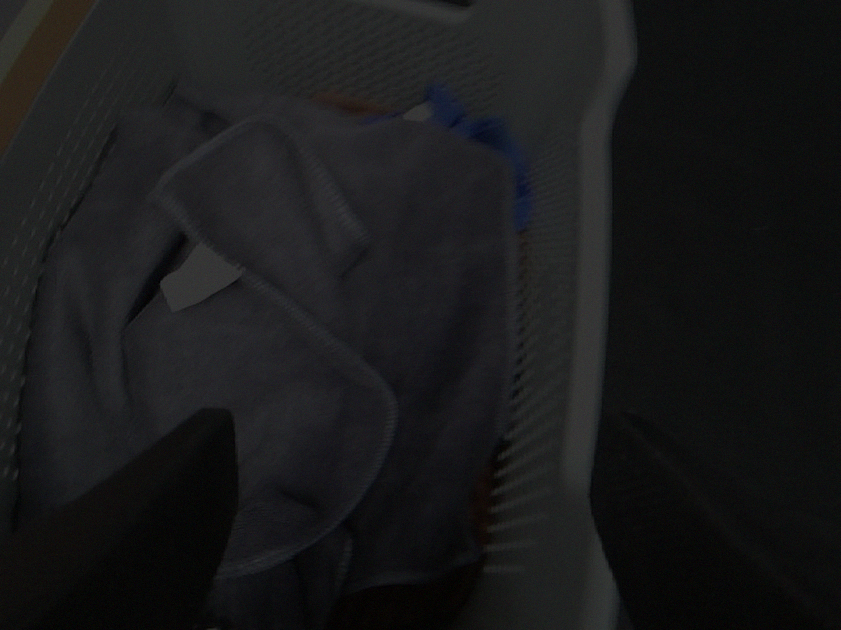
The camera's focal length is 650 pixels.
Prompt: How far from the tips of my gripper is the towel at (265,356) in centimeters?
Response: 23.2 centimetres

